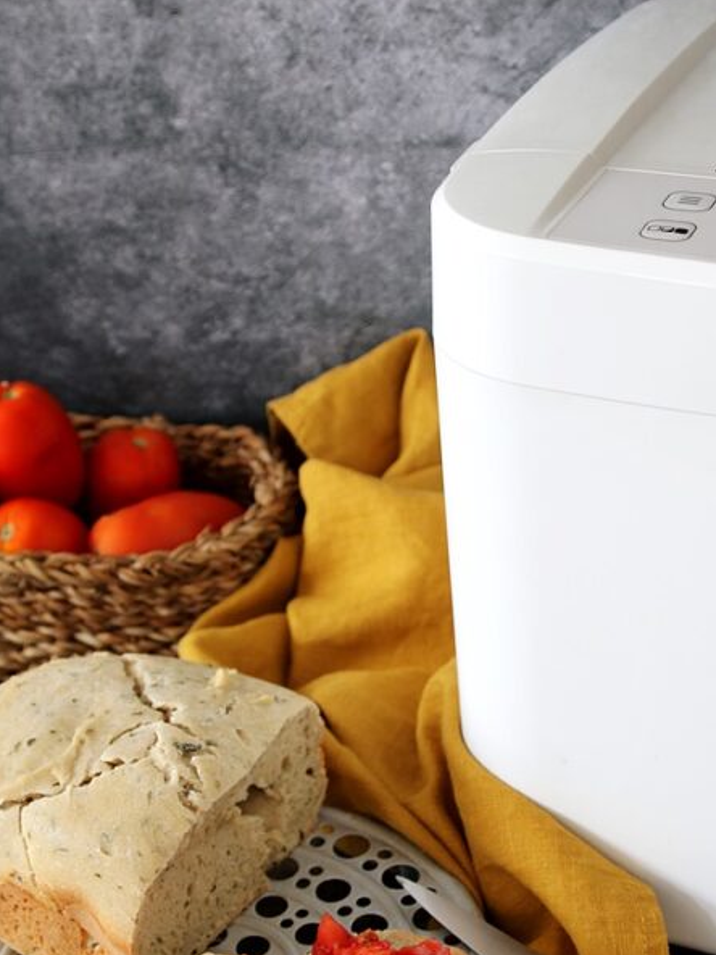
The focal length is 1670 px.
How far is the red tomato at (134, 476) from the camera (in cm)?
127.1
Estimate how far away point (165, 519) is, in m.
1.21
